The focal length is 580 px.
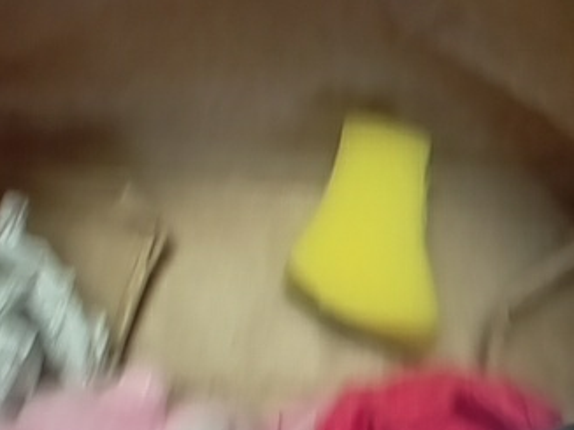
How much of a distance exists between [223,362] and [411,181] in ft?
0.248

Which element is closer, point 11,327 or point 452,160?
point 11,327

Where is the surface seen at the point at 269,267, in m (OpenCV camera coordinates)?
(-0.005, 0.016, 0.180)

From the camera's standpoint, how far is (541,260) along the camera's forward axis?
18.1 cm

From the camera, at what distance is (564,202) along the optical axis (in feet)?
0.610

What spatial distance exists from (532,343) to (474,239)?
3.7 centimetres

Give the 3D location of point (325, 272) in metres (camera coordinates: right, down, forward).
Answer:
(0.010, 0.015, 0.154)

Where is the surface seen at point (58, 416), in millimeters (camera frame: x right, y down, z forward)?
(-50, 44, 122)

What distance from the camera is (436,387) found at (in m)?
0.126

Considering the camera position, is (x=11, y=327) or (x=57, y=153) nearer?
(x=11, y=327)

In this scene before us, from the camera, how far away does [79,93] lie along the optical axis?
7.07 inches

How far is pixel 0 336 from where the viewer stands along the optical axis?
5.12 inches

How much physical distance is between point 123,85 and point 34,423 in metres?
0.102

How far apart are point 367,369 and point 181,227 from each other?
72 mm

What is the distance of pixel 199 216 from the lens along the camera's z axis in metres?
0.184

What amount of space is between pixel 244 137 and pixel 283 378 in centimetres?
7.6

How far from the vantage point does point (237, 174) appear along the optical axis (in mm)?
189

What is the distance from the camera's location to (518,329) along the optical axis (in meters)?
0.176

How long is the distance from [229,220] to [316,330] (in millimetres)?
44

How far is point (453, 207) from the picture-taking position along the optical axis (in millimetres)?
186

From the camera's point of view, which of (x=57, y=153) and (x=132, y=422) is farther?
(x=57, y=153)
